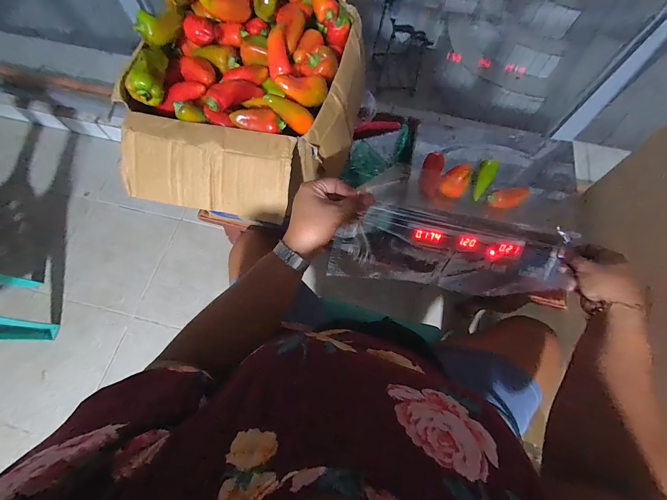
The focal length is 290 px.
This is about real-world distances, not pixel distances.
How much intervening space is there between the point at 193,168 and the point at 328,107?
0.706 ft

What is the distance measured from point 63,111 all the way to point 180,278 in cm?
92.2

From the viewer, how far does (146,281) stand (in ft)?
3.596

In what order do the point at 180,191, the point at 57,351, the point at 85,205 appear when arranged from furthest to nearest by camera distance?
the point at 85,205 → the point at 57,351 → the point at 180,191

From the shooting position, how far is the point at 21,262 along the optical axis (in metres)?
1.171

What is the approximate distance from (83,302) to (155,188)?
3.110 ft

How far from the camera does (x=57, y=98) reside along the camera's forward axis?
127.7 cm

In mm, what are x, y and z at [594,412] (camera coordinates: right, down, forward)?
(284, 177, 311)

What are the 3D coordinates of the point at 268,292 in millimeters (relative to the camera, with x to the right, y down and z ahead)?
(-76, 50, 336)

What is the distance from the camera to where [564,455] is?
323 millimetres

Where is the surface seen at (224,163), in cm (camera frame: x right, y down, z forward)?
(-15.1, -12.0, 39.7)

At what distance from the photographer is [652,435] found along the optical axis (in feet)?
0.918

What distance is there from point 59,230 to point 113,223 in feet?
0.958

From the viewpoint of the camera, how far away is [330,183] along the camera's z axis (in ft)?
1.192

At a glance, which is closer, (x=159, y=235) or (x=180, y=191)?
(x=180, y=191)

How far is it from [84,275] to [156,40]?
1.034 meters

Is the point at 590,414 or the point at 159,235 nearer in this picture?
the point at 590,414

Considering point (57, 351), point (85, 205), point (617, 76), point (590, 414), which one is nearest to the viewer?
point (590, 414)

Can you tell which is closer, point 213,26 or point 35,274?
point 213,26

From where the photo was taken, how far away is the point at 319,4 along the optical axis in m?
0.462

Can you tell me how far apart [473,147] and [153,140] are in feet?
2.032

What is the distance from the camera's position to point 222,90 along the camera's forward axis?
39.9cm

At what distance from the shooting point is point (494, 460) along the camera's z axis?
0.678 feet
